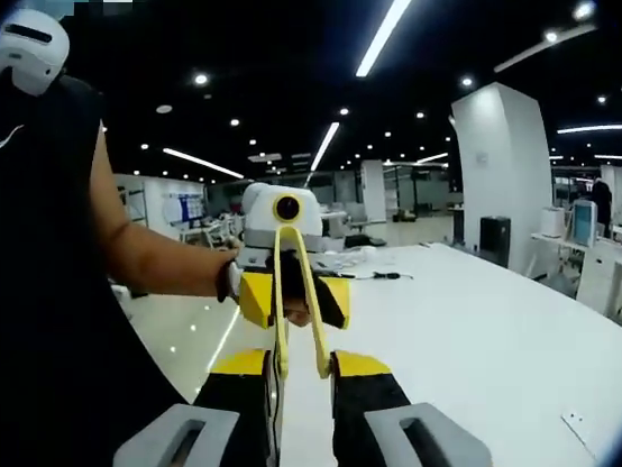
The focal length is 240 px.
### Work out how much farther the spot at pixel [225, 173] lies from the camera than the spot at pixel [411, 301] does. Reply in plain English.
Around 4835mm deeper.

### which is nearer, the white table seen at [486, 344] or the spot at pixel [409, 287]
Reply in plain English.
The white table seen at [486, 344] is the nearer one.

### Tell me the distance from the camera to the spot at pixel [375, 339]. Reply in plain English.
The depth is 645mm.

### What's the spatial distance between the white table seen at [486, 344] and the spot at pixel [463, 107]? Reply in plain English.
Close to 3324mm.

